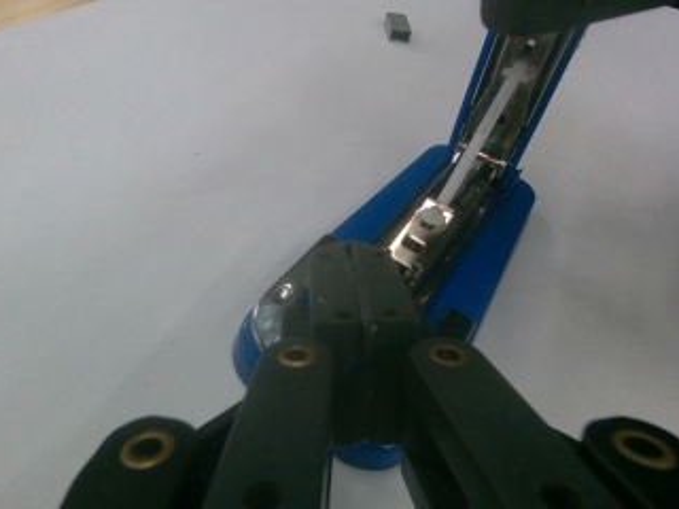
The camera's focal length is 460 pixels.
distance from camera to the surface at (251, 327), in meters?
Answer: 0.114
0.72 meters: is the dark block at pixel (397, 24) farther than that from the camera?
Answer: no
What's the distance from my viewpoint to the surface at (9, 185), in meters?
Answer: 0.158
What's the depth of the surface at (355, 321) in this frame, in meters?
Answer: 0.079
How much farther off is the surface at (54, 56) than the surface at (495, 187), in meters?
Answer: 0.042
How distant is the dark block at pixel (397, 24) from the surface at (421, 465), in meters?
Answer: 0.280
Depth of the surface at (414, 427) from the viewer, in meters?
Answer: 0.075
